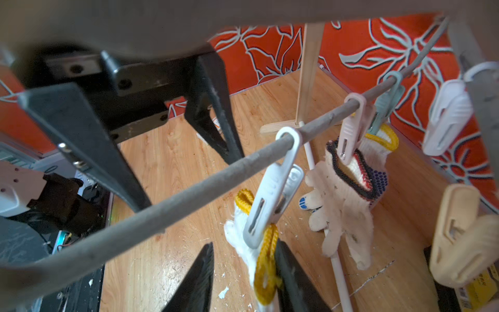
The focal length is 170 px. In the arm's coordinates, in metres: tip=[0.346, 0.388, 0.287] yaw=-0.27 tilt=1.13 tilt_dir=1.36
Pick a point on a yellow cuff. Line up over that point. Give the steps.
Yellow cuff: at (266, 259)
Where the gripper would land: (266, 284)
Error right in the image: about 0.012 m
Error up in the image: about -0.005 m (measured parallel to the ground, though from here the point appears above the landing spot)
Image right, in the arm's axes = (cos(yaw), sin(yaw)) = (cos(-0.27), sin(-0.27)) = (0.964, -0.267)
Image up, in the arm's axes = (-sin(yaw), cos(yaw)) = (0.267, 0.964)
Move = error right * image right + error up * image up = 0.012 * (0.964, -0.267) + (-0.005) * (0.267, 0.964) = (0.010, -0.008) m
Goal = tip + move = (0.346, 0.388) + (0.010, -0.008) = (0.356, 0.380) m
Length of the move = sqrt(0.010^2 + (-0.008)^2) = 0.013 m
Lined up before moving (within 0.02 m)? 0.013 < 0.02, so yes
